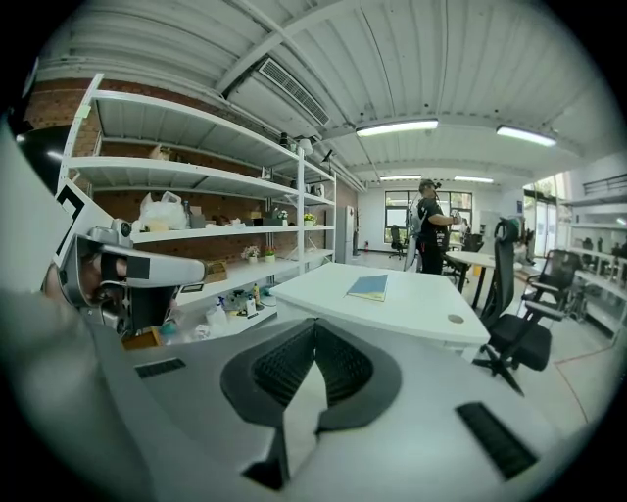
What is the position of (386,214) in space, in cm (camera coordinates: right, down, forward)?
(263.9, -122.1, 518.5)

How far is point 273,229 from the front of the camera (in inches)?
54.75

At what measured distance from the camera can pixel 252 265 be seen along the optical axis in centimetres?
156.1

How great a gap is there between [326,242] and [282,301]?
9.741 feet

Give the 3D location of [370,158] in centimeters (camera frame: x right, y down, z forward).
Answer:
(142.7, -231.0, 340.6)

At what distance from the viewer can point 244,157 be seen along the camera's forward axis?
1457 millimetres

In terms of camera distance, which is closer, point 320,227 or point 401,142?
point 320,227

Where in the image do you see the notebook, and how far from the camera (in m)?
(367,287), 0.587 m

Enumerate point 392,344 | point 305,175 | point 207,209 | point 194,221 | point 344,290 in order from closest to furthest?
1. point 392,344
2. point 344,290
3. point 194,221
4. point 207,209
5. point 305,175

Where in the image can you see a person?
(428, 229)

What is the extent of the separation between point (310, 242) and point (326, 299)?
97.81 inches

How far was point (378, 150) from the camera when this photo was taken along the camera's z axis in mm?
2995

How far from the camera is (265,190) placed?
1.428 m

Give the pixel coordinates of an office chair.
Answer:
[508,292]

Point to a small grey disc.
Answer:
(457, 319)

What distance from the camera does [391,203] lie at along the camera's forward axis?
16.660ft

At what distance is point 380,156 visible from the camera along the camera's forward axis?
325.5 cm

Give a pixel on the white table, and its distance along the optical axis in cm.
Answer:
(420,316), 39.0 cm

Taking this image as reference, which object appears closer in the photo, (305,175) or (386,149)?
(305,175)

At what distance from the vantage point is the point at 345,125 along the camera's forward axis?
1.720 m

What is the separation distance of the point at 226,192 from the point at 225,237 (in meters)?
0.515

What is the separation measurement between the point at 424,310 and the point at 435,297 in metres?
0.143
